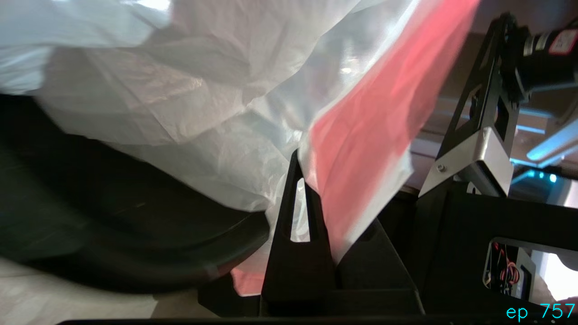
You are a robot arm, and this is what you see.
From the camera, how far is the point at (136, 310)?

18.4 inches

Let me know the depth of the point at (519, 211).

12.5 inches

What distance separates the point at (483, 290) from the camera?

12.2 inches

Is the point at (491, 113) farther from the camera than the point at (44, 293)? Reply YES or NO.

YES

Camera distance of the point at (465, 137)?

15.2 inches

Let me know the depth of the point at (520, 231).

12.1 inches

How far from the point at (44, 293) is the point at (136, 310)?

6.6 inches

